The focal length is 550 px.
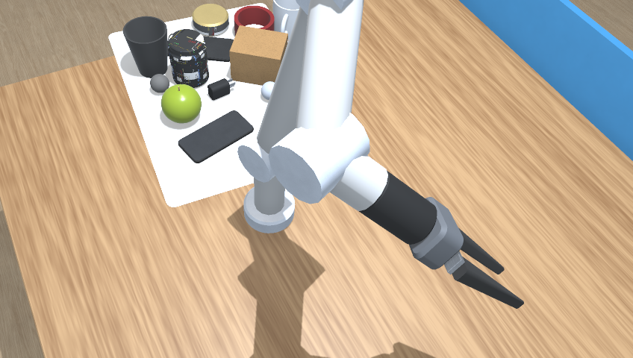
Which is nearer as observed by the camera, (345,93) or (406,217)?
(345,93)

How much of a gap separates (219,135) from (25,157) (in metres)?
0.367

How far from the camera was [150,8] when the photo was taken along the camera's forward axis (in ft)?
7.548

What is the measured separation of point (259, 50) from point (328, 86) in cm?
66.5

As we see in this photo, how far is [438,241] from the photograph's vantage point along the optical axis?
0.578 m

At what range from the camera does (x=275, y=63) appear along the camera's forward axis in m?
1.154

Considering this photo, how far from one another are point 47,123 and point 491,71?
99.0 cm

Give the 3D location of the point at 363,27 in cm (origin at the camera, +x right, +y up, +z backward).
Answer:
(11.8, 37.6, -136.0)

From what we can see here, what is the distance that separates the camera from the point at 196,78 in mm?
1165

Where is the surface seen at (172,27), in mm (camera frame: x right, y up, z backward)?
(-343, 359, -1301)

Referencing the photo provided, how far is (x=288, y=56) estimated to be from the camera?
649mm

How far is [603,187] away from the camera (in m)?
1.119

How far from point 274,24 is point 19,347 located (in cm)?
107.0

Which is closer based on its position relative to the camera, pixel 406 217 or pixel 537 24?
pixel 406 217

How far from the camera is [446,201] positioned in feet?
3.495

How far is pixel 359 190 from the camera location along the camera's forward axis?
1.811ft

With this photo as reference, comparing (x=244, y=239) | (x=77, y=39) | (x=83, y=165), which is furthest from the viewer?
(x=77, y=39)
